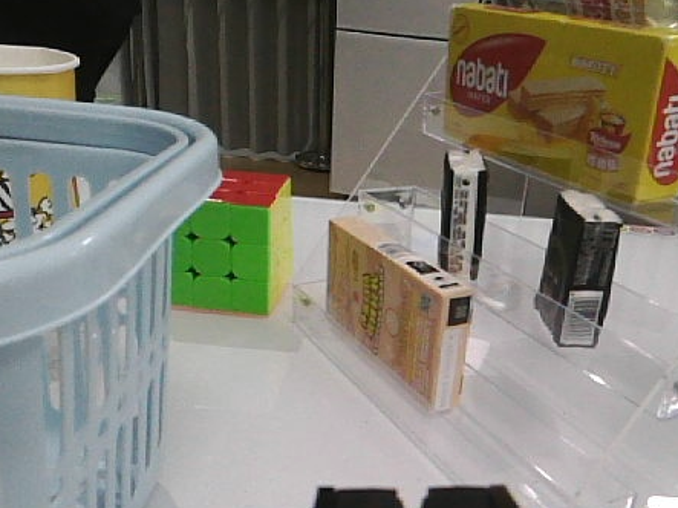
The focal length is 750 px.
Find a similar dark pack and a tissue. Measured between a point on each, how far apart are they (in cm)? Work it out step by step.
Similar dark pack: pixel (464, 205), depth: about 47.6 cm
Tissue: pixel (580, 270), depth: about 39.7 cm
Offset across the image: about 7.2 cm
Depth offset = 47.6 - 39.7 = 7.9 cm
Total distance = sqrt(offset across the image^2 + depth offset^2) = sqrt(7.2^2 + 7.9^2) = 10.7 cm
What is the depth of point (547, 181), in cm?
48.3
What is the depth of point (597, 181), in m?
0.45
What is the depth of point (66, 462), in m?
0.26
